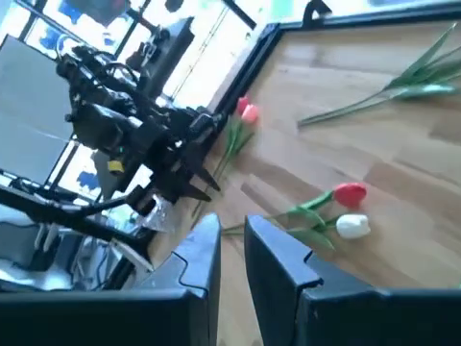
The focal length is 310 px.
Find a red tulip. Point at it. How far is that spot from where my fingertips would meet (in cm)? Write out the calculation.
Where the fingertips would meet: at (238, 226), depth: about 10.9 cm
Red tulip: at (350, 192), depth: about 44.6 cm
Forward = object depth - fingertip depth = 44.6 - 10.9 = 33.7 cm
Right of the fingertips: about 19.3 cm
Down from the fingertips: about 0.9 cm
Straight-line distance = sqrt(forward^2 + right^2 + down^2) = sqrt(33.7^2 + 19.3^2 + 0.9^2) = 38.8 cm
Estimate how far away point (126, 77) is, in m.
0.76
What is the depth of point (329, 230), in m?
0.48
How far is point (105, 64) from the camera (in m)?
0.71
